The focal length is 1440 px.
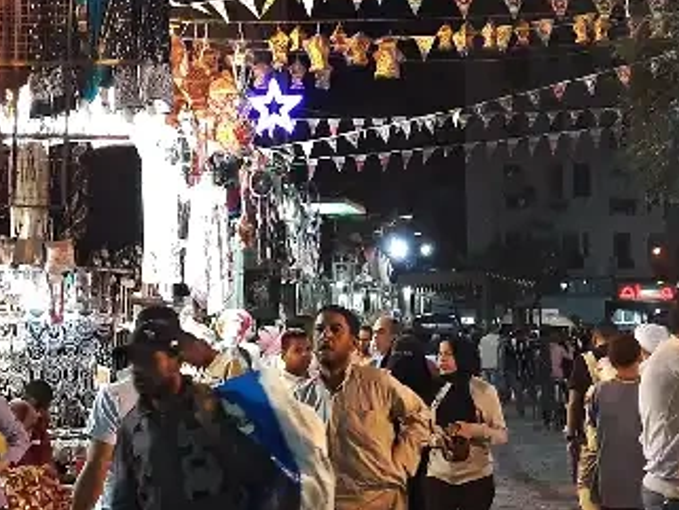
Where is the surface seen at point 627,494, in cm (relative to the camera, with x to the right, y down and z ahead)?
(196, 163, 970)

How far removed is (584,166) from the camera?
7742cm

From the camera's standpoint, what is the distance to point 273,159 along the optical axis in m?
21.9

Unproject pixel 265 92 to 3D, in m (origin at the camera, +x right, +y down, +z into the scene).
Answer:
(-0.98, -2.20, 19.70)

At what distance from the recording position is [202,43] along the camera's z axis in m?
16.2

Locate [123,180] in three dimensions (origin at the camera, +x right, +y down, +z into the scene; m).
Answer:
(-2.00, -0.69, 13.75)

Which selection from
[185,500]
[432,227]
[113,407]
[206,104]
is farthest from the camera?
[432,227]

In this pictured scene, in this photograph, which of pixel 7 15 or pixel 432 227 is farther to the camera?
pixel 432 227

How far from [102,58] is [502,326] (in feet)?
147

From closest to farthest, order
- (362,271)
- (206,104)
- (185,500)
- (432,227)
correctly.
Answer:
(185,500), (206,104), (362,271), (432,227)

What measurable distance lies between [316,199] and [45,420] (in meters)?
20.1

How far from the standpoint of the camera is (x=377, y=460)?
7262 mm

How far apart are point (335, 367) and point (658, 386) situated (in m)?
1.67

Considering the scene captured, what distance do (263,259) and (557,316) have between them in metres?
29.1

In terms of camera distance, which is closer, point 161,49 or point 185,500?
point 185,500

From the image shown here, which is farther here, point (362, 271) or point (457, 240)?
point (457, 240)

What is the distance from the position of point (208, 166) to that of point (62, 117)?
252 inches

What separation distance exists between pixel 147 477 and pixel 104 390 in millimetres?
1599

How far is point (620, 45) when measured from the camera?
93.8 ft

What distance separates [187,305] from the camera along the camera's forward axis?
16.5 m

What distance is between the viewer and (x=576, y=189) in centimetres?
7784

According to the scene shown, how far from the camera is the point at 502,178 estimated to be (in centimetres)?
7706

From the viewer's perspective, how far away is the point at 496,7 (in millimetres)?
40796
